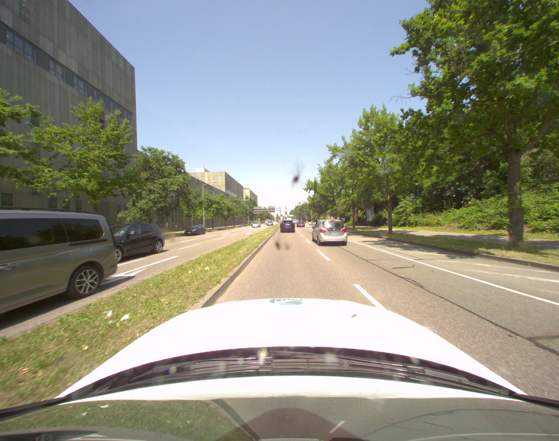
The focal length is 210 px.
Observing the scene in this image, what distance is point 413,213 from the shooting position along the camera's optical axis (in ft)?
84.6

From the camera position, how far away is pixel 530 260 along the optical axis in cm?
661

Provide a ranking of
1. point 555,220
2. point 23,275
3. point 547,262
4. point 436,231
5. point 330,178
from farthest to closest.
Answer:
point 330,178 → point 436,231 → point 555,220 → point 547,262 → point 23,275

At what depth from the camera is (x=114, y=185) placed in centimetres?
2008

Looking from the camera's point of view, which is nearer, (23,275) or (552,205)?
(23,275)

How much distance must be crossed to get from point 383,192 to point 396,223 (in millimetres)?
13873

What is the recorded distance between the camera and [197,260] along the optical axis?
703 centimetres

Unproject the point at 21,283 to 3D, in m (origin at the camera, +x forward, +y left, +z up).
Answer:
(3.25, 4.06, -0.98)

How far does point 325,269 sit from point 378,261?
92.5 inches

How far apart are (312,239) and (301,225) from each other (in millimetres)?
28667

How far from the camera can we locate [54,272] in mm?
3729

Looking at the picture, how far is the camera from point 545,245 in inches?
353

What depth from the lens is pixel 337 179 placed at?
27.5 meters

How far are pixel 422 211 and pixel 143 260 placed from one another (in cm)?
2768

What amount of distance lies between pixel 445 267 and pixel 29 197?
103ft

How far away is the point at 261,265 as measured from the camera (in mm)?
7251

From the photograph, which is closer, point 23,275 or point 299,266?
point 23,275

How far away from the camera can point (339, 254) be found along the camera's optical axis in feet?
30.4

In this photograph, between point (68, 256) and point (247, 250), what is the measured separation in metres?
5.79

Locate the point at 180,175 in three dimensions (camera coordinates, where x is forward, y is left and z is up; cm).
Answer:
(2631, 1290, 546)

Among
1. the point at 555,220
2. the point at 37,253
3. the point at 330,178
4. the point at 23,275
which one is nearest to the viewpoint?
the point at 23,275

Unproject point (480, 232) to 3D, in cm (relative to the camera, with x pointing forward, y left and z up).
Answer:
(1499, -1414, -97)

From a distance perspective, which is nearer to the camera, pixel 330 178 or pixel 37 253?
pixel 37 253
